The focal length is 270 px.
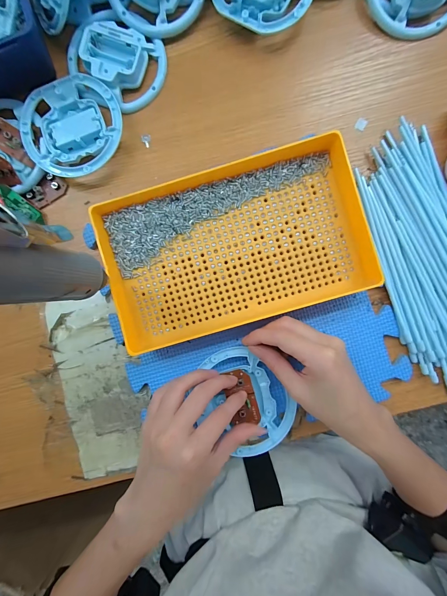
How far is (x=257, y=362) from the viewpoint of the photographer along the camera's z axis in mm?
272

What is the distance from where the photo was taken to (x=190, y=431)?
0.720 ft

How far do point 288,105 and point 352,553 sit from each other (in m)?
0.43

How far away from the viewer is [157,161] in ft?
0.99

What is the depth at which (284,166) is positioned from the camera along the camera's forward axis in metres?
0.27

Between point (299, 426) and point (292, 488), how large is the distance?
0.224ft

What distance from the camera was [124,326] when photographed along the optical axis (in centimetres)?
25.6

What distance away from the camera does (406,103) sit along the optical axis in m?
0.29

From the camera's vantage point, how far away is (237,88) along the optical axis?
0.29 metres

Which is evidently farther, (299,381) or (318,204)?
(318,204)

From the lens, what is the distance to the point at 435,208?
0.904ft

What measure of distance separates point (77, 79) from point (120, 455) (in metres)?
0.40

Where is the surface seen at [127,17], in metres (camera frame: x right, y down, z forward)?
(-0.100, -0.292, 0.282)

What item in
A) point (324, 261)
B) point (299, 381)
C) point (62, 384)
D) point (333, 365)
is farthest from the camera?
point (62, 384)

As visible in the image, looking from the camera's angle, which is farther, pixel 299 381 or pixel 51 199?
pixel 51 199

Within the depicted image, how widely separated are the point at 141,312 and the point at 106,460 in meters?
0.17

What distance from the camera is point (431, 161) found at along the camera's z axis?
0.911 feet

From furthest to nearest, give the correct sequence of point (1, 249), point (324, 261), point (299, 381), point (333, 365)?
point (324, 261), point (299, 381), point (333, 365), point (1, 249)

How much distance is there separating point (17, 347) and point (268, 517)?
32.9 cm

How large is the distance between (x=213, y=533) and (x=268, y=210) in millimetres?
344

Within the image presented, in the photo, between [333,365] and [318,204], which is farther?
[318,204]

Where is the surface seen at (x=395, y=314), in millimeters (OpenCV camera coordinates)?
(179, 18, 282)

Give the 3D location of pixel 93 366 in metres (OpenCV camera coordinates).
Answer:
(-0.144, 0.076, 0.301)
